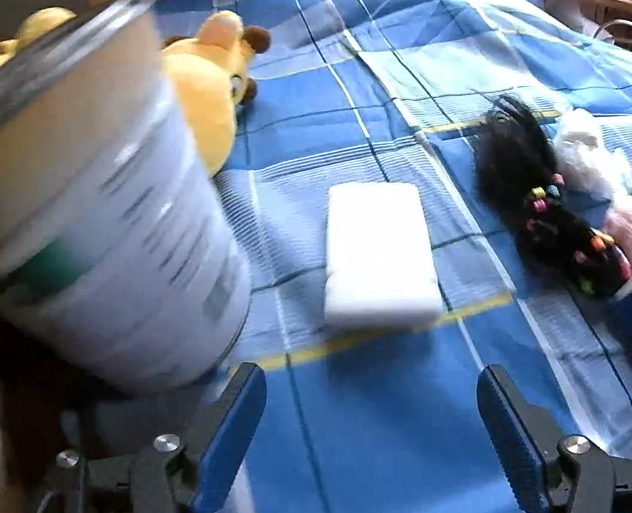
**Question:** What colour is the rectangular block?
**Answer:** White

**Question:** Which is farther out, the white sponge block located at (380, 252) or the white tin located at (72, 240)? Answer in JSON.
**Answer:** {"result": "white sponge block"}

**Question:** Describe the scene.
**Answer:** A two-fingered gripper faces a white block on a blue checked cloth. A large, pale can stands on the left with a yellow plush toy behind it. On the right is a bundle of black hair with colourful bands, next to some white and pink items.

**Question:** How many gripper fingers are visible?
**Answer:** There are two gripper fingers visible.

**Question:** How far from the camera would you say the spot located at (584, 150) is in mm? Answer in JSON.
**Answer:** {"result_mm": 209}

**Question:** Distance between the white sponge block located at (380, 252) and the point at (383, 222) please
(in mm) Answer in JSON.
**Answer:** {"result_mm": 21}

